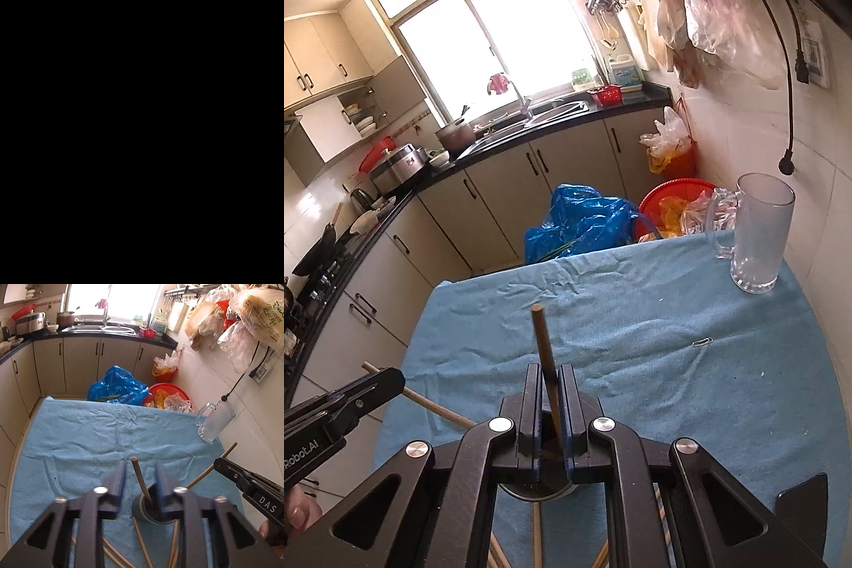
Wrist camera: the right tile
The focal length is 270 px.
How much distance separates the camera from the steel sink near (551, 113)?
50.2 inches

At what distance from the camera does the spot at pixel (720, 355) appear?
11.3 inches

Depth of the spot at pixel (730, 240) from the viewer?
15.7 inches

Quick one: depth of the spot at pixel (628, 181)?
50.7 inches

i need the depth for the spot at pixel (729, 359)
11.0 inches

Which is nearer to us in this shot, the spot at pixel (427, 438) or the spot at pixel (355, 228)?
the spot at pixel (427, 438)

